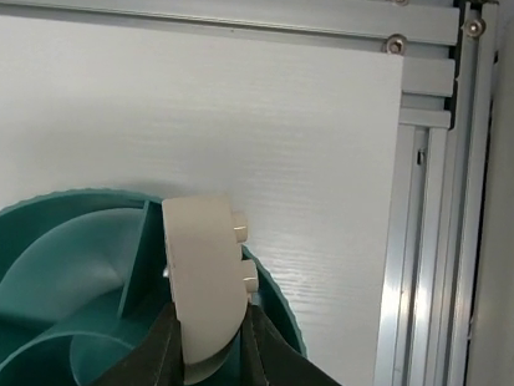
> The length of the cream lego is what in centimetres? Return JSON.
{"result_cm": 4.6}
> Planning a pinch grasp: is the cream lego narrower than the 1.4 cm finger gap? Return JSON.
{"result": false}
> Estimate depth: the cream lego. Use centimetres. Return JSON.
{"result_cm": 13.2}
